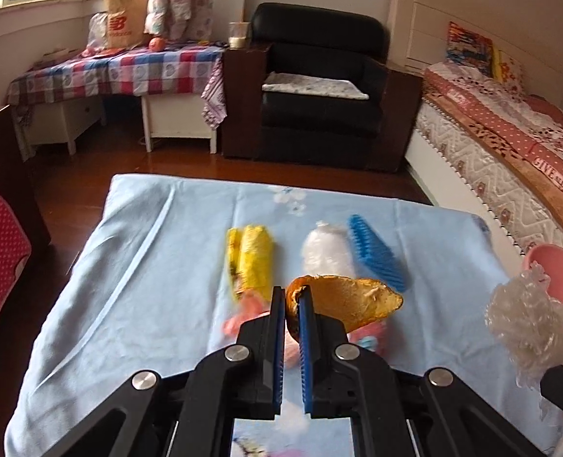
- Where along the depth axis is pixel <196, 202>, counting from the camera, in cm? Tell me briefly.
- Pixel <196, 202> has a depth from the camera of 37 centimetres.
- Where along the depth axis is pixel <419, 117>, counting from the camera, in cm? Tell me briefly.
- Pixel <419, 117> has a depth from the camera of 129 centimetres.
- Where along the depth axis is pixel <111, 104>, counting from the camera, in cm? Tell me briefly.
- Pixel <111, 104> has a depth from the camera of 170 centimetres.
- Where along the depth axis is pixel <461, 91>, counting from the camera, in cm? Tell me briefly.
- Pixel <461, 91> has a depth from the camera of 103 centimetres.
